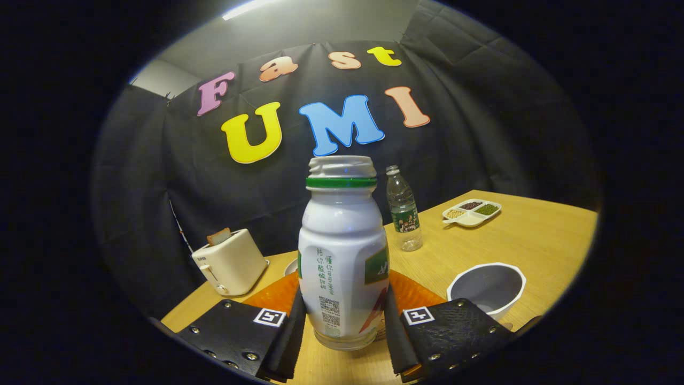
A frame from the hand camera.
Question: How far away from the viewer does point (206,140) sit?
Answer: Point (206,140) has a depth from the camera of 0.580 m.

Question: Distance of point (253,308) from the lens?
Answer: From the viewpoint of this photo, point (253,308) is 0.061 m away.

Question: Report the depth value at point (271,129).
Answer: The scene depth at point (271,129) is 0.654 m.

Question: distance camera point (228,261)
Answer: From the look of it, point (228,261) is 0.272 m from the camera.

